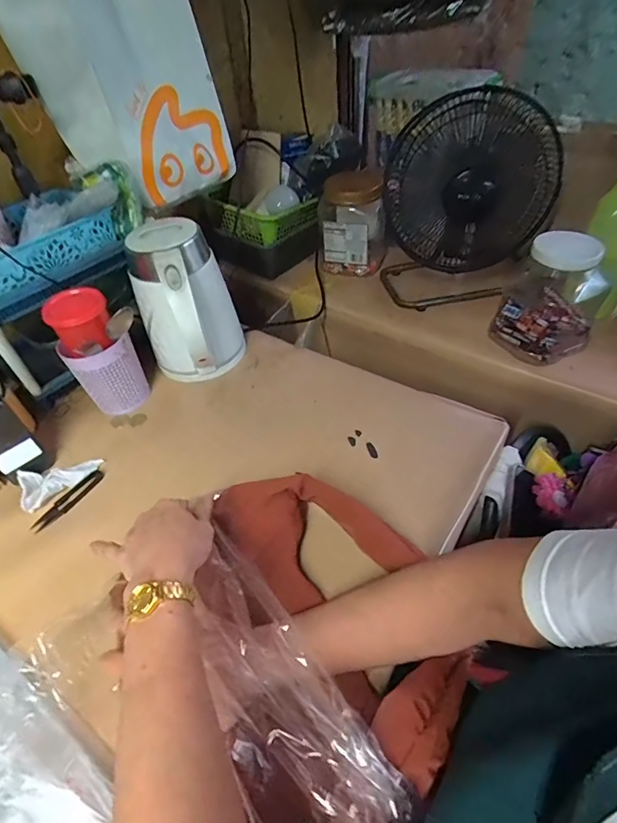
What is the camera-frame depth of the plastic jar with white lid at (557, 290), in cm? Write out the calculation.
Edge pixels: (584, 233), (528, 363)
Real span across the line of sight ≈ 22.0 cm
Apparent span = √((584 − 528)² + (363 − 233)²) = 142 px
Focal length ≈ 430 px
Depth = focal length × real span ÷ apparent span = 430 × 22.0 ÷ 142 = 66.6 cm
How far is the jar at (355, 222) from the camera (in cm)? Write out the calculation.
Edge pixels: (350, 171), (354, 276)
Real span across the line of sight ≈ 21.4 cm
Apparent span = √((354 − 350)² + (276 − 171)²) = 105 px
Depth = focal length × real span ÷ apparent span = 430 × 21.4 ÷ 105 = 87.6 cm
